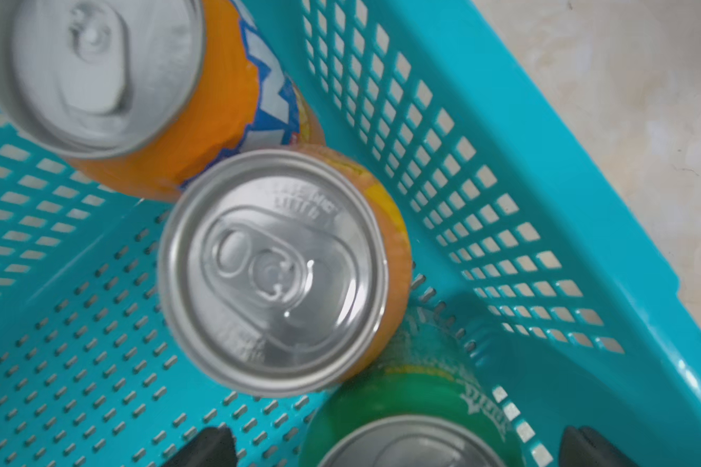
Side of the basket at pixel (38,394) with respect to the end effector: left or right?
left
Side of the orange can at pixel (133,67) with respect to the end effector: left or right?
left
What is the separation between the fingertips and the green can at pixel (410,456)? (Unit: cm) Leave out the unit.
1.7
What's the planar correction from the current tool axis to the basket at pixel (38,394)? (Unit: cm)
left by 19.8, down by 7.7
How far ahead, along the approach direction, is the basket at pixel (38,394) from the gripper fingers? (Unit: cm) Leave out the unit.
7.9
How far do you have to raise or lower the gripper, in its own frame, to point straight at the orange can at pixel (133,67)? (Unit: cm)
up by 8.4
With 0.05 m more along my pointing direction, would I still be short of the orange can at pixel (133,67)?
No
